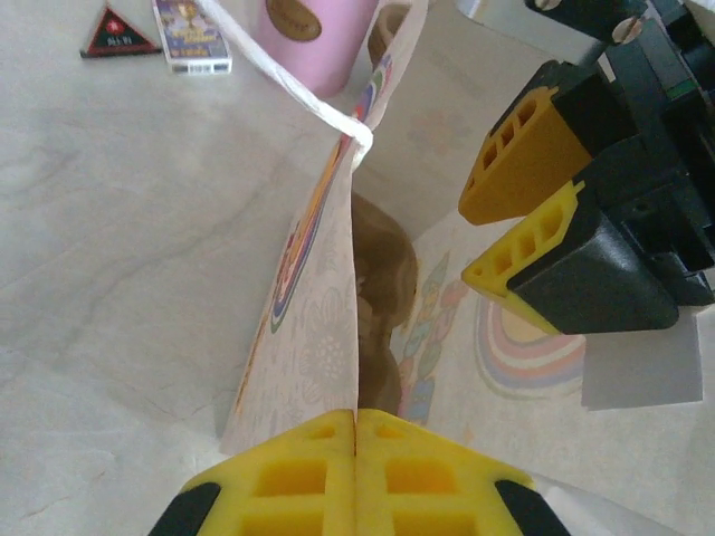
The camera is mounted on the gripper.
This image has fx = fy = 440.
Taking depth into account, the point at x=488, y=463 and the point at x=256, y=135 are 403 mm apart.
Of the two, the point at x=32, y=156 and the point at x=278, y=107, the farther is the point at x=278, y=107.
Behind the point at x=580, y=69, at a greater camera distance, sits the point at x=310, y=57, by 251 mm.
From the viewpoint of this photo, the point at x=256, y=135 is 420 mm away.
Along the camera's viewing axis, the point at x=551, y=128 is 163 mm out.
